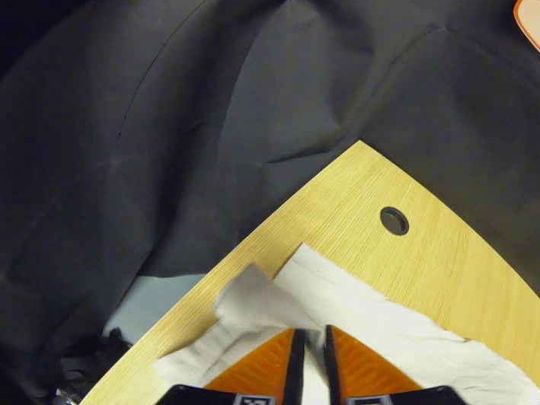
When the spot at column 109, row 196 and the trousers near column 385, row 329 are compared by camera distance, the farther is the spot at column 109, row 196.
